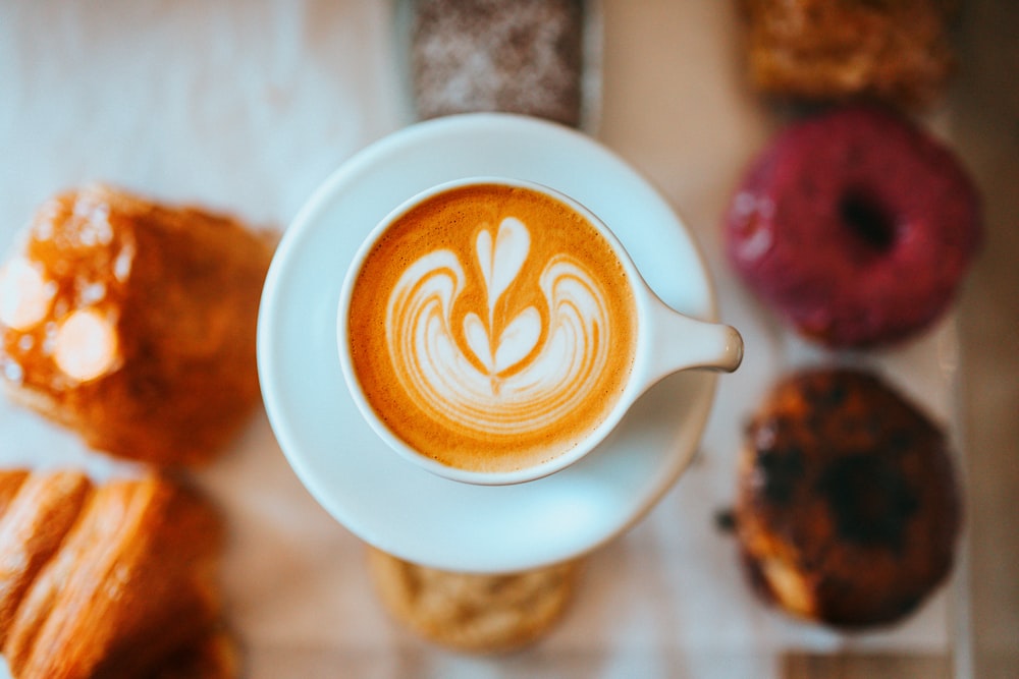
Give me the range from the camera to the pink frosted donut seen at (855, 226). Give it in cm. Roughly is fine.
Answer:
42
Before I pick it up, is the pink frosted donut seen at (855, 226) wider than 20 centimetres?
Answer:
no
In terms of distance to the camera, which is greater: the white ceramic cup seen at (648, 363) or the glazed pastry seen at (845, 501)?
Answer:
glazed pastry
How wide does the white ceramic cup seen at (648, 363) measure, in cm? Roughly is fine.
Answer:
8
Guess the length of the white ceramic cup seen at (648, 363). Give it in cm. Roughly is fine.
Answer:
11
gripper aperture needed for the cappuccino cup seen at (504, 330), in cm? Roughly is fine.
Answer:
9
